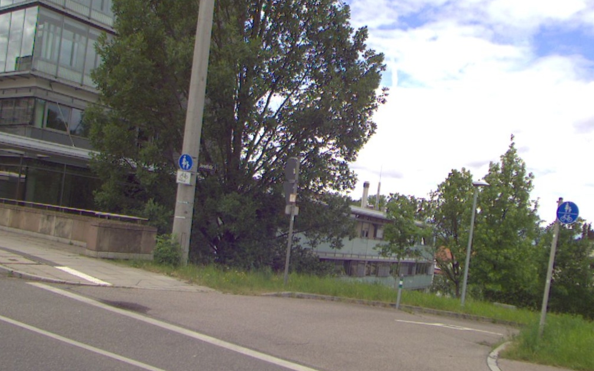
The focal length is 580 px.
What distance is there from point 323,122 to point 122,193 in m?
7.53

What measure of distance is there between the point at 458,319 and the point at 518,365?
26.0ft

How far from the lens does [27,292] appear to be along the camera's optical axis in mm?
9745

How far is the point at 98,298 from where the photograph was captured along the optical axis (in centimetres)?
1010

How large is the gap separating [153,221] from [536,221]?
19.6 metres

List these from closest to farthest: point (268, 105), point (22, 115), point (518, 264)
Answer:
point (268, 105) → point (518, 264) → point (22, 115)

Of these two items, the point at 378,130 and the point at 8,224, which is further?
the point at 378,130

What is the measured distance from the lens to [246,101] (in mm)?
16977

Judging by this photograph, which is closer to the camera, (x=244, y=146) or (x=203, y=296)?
(x=203, y=296)

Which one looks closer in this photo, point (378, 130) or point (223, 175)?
point (223, 175)

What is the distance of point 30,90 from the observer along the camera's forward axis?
28789mm

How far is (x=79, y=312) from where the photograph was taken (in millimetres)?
8571

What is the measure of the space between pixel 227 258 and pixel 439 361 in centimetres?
1045

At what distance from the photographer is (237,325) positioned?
29.7 feet

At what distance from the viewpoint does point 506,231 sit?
26892 millimetres

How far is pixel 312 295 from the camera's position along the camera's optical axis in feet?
46.2

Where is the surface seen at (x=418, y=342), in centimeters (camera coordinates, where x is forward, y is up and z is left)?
(1010, -268, -217)

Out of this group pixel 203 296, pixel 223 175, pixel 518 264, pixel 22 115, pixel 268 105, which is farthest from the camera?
pixel 22 115

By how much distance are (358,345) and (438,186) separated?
92.2ft

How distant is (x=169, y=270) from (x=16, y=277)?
146 inches

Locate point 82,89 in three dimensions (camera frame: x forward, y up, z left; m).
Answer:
(29.41, 4.53, 10.61)

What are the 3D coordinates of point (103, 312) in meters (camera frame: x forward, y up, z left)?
(8.79, -1.86, 2.95)

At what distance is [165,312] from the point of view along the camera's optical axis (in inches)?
373
